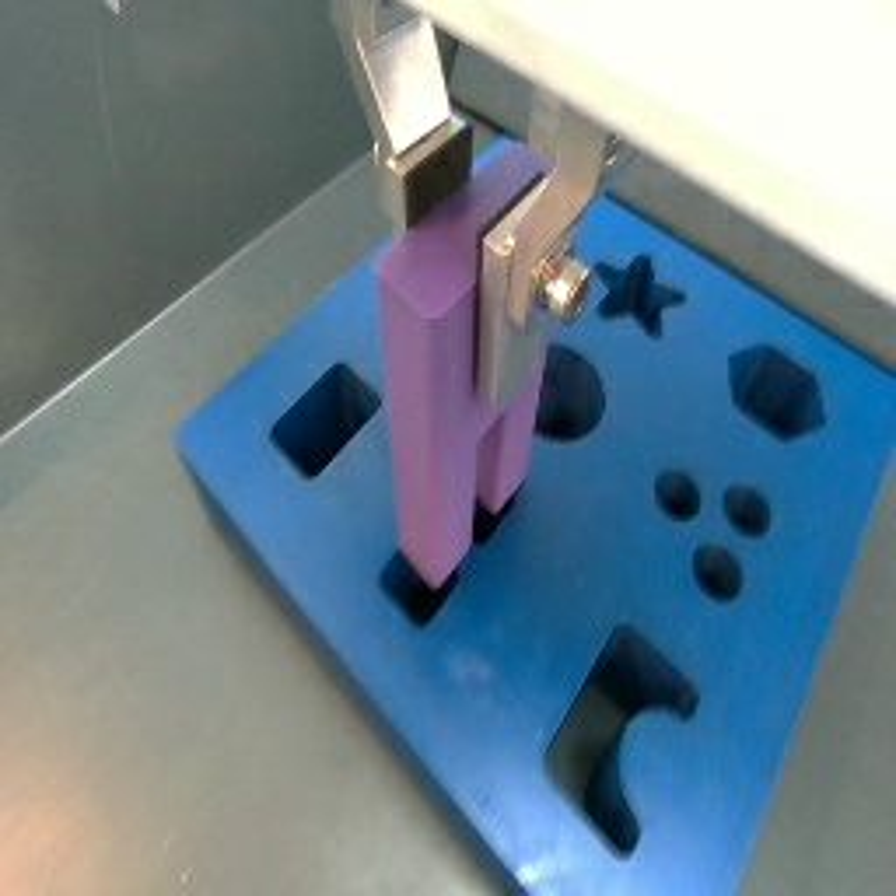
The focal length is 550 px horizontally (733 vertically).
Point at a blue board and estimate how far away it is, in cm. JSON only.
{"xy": [607, 691], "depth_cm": 22.6}
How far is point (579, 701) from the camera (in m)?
0.23
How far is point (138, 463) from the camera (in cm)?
28.0
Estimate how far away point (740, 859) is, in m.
0.16
